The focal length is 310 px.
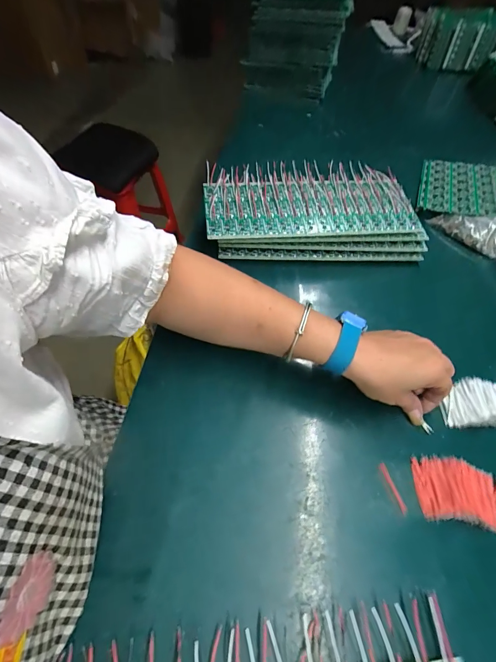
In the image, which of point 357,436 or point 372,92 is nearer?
point 357,436

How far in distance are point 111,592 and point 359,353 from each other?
0.284 meters

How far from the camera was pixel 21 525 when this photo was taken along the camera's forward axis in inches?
6.67

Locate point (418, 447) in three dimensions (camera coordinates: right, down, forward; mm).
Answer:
(176, 120, 323)

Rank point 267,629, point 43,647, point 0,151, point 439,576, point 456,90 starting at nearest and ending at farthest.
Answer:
point 0,151 < point 43,647 < point 267,629 < point 439,576 < point 456,90

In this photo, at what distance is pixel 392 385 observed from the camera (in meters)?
0.293

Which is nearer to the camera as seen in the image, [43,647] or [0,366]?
[0,366]

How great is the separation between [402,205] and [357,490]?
0.417 meters

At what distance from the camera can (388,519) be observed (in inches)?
11.24

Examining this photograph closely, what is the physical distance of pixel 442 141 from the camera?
4.020 ft

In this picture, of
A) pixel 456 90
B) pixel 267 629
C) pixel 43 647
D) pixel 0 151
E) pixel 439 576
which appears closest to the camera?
pixel 0 151

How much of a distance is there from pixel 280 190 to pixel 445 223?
11.82 inches

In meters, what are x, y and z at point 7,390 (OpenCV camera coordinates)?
(-0.128, 0.032, 0.166)

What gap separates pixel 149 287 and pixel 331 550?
0.278 m

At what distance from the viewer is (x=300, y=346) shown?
30.0 cm

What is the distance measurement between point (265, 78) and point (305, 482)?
1.125m

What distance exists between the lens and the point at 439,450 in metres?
0.323

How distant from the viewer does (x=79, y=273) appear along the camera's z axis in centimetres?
18.9

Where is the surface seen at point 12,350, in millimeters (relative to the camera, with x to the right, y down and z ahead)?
(-117, 10, 156)

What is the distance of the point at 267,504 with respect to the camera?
0.291 m

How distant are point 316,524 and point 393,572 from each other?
6.9 cm

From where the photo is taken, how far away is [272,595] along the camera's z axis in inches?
9.97

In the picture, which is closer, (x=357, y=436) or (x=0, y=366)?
(x=0, y=366)
